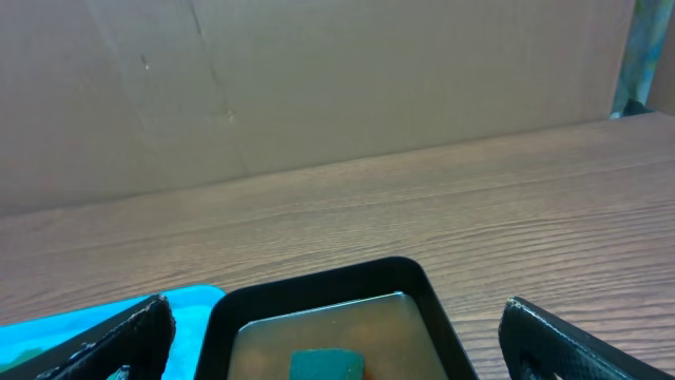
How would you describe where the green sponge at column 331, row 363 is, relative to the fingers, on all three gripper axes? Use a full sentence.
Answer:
To bring the fingertips to the green sponge at column 331, row 363, the gripper must move 2mm to the left, 140mm down and 95mm forward.
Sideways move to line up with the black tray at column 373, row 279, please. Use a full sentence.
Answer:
The lateral offset of the black tray at column 373, row 279 from the gripper fingertips is 36mm to the right.
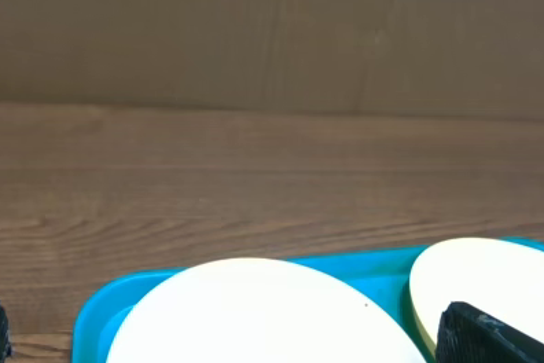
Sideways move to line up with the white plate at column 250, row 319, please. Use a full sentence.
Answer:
The lateral offset of the white plate at column 250, row 319 from the gripper fingertips is 20mm to the right.
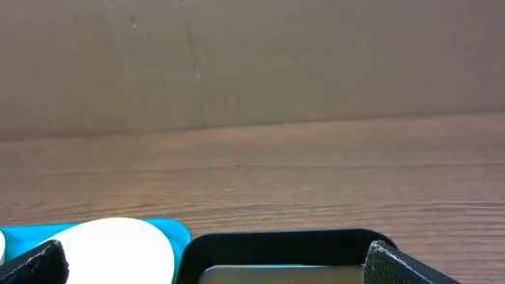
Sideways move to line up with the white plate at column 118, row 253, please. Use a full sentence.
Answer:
The lateral offset of the white plate at column 118, row 253 from the gripper fingertips is 108mm to the left.
